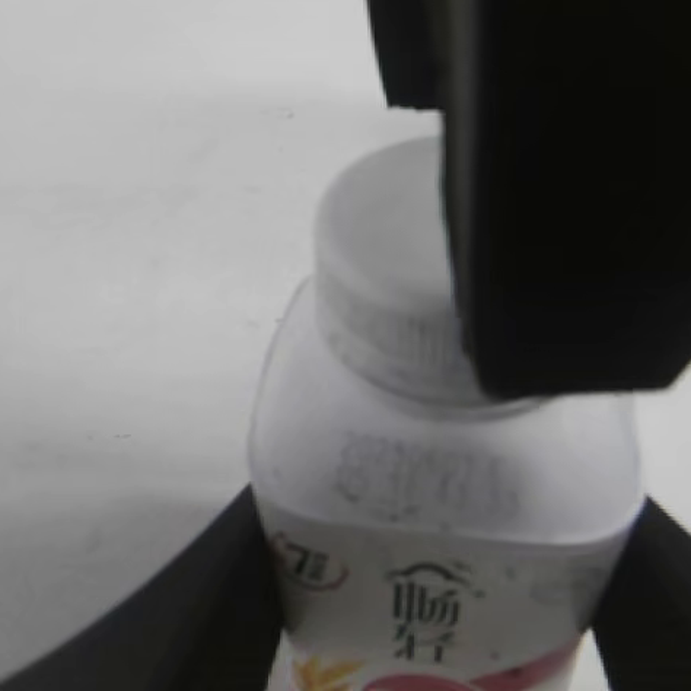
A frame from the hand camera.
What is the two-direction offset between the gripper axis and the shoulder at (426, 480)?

left by 0.2 cm; up by 2.6 cm

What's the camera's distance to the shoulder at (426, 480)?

8.7 cm

